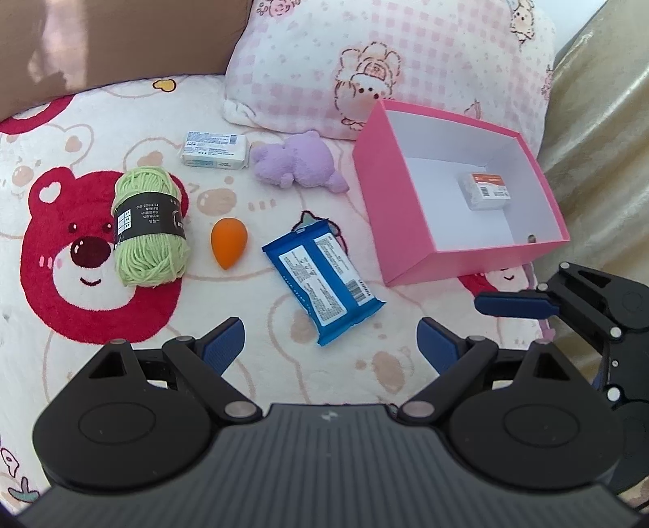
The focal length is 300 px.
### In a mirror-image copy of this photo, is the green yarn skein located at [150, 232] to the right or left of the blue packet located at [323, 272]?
right

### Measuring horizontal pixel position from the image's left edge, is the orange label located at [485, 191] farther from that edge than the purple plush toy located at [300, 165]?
yes

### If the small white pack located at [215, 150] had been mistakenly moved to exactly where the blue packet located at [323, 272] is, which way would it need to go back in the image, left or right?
left

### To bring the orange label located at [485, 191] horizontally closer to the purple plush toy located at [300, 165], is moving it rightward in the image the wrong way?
yes

